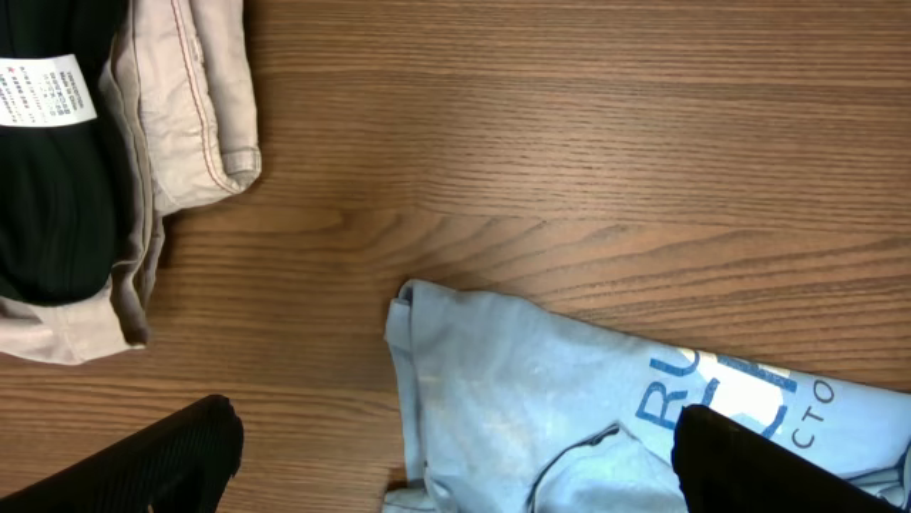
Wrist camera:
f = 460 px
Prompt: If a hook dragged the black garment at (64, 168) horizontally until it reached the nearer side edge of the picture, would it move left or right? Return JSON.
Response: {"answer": "left"}

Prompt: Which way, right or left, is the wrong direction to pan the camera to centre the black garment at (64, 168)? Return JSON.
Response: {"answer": "right"}

